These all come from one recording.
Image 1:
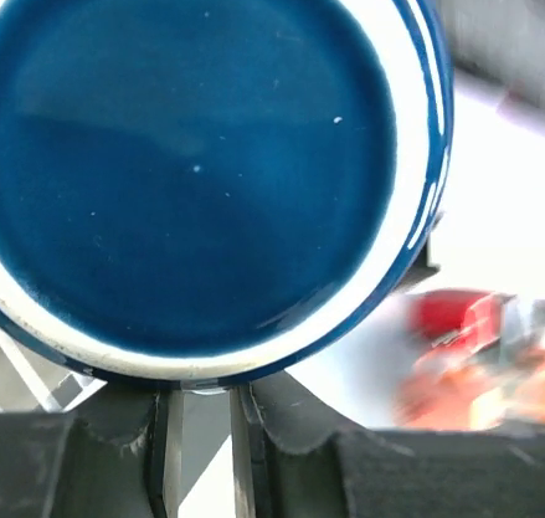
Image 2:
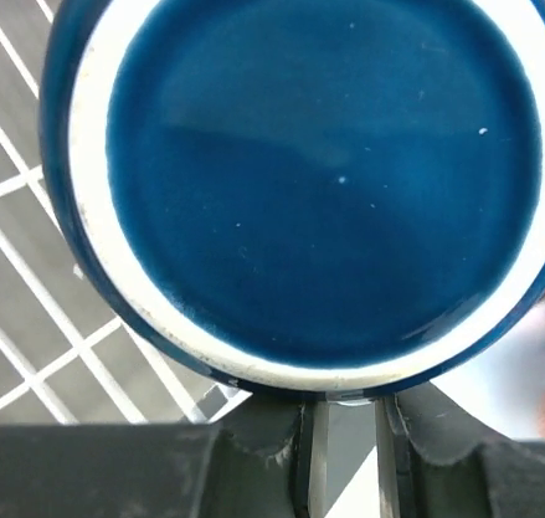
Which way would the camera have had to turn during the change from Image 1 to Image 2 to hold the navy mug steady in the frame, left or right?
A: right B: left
A

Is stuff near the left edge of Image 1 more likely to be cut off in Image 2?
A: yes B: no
B

